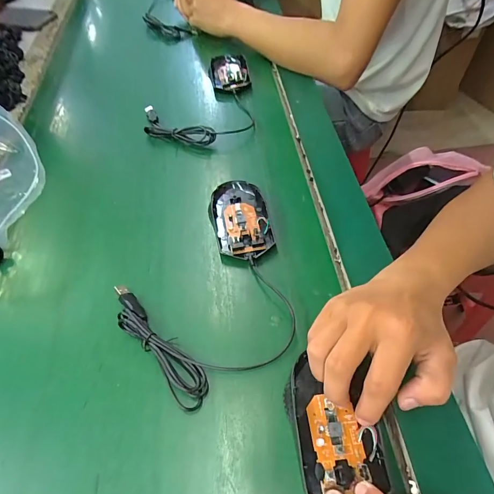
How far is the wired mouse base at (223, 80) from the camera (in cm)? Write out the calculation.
Opposite edges: (144, 127), (254, 127)
Physical size: about 17.1 cm
Size in the image = 254 - 144 = 110 px
Focal length: about 330 px
Distance = focal length * physical size / size in the image = 330 * 17.1 / 110 = 51.3 cm
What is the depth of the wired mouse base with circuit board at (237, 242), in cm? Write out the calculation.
Opposite edges: (119, 328), (268, 214)
Physical size: about 18.6 cm
Size in the image = sqrt((268 - 119)^2 + (328 - 214)^2) = 188 px
Distance = focal length * physical size / size in the image = 330 * 18.6 / 188 = 32.6 cm
